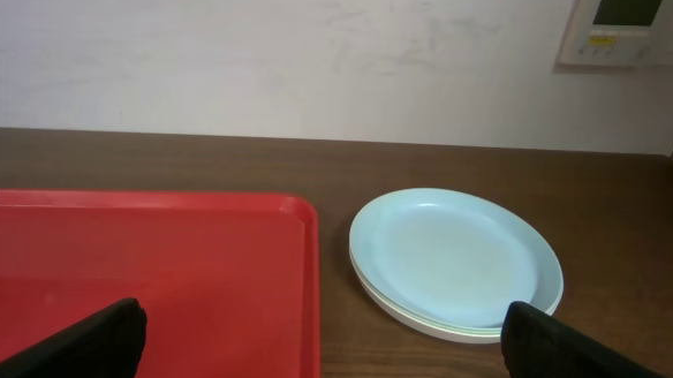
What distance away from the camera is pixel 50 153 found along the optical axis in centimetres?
53.6

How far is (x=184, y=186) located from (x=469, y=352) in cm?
37.1

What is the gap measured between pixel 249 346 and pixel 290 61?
0.421 m

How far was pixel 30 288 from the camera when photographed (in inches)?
12.30

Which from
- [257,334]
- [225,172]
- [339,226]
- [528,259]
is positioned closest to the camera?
[257,334]

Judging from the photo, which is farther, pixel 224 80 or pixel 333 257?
pixel 224 80

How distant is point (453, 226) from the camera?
40.5 centimetres

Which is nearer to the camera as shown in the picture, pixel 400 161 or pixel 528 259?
pixel 528 259

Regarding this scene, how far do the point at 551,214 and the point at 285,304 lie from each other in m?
0.341

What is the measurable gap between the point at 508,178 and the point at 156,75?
1.802ft

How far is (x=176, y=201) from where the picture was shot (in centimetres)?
42.5

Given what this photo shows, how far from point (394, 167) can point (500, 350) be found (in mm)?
303

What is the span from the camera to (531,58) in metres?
0.565

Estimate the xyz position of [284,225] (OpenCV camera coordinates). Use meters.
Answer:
(-0.058, 0.040, 0.409)

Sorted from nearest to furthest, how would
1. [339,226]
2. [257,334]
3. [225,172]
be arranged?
[257,334] → [339,226] → [225,172]

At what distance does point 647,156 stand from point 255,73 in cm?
64.7

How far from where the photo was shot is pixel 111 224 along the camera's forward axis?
39.5 cm

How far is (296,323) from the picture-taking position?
29.9 cm

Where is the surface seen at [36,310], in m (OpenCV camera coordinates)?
(-0.244, 0.099, 0.293)

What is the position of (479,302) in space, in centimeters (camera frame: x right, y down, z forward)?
(12.2, 9.6, 32.3)

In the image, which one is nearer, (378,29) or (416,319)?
(416,319)

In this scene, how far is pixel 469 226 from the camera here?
0.404 m

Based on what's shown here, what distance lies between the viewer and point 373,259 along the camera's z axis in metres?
0.353
